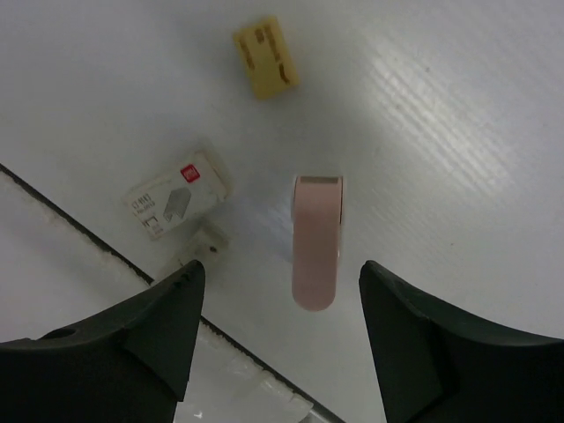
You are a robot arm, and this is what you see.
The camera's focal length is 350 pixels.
<question>Find the distance between the rectangular block seen at column 264, row 57 and the camera.</question>
<answer>6.2 in.</answer>
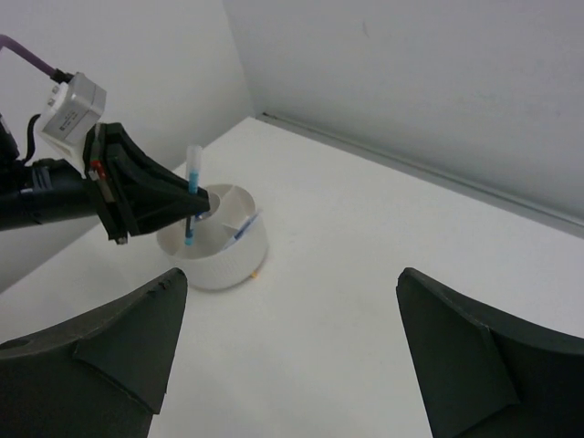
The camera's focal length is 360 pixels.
<question>Find the distance between the round white divided tub seen at column 224, row 263 and the camera.</question>
<answer>18.7 in.</answer>
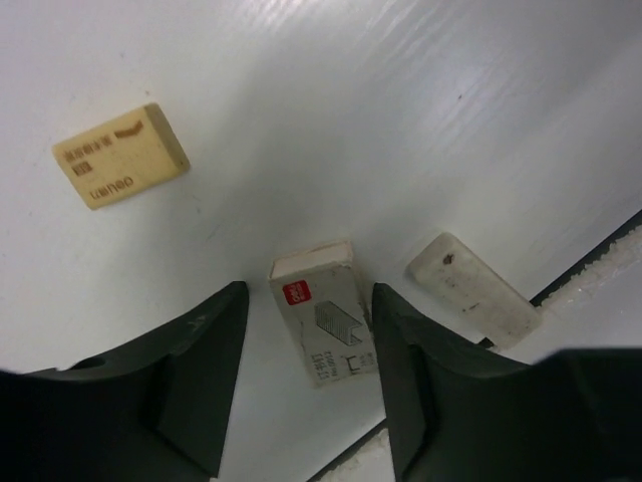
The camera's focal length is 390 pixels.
<question>Find the distance between the tan eraser seen at column 120, row 156 and the camera.</question>
<answer>4.5 in.</answer>
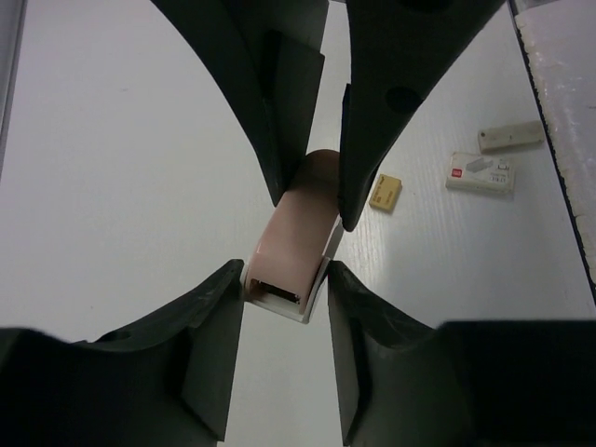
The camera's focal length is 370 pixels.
<question>Find the distance between the white eraser seen at column 510, row 137 and the camera.</question>
<answer>13.0 in.</answer>
